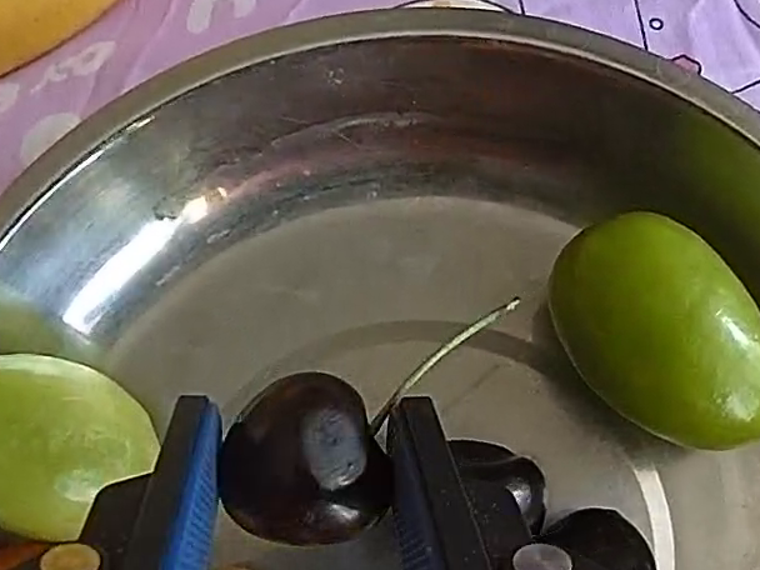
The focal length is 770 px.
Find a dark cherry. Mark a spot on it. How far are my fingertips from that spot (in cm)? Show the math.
Where the fingertips would meet: at (301, 428), depth ≈ 12.9 cm
Dark cherry: at (305, 471), depth ≈ 11.3 cm
Forward = object depth − fingertip depth = 11.3 − 12.9 = -1.6 cm
Right of the fingertips ≈ 0.0 cm
Down from the fingertips ≈ 0.2 cm
Distance = √(forward² + right² + down²) = √((-1.6)² + 0.0² + 0.2²) = 1.6 cm
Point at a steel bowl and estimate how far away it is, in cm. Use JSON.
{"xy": [333, 195], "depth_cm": 18.5}
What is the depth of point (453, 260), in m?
0.18
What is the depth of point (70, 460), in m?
0.14
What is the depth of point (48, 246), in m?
0.17
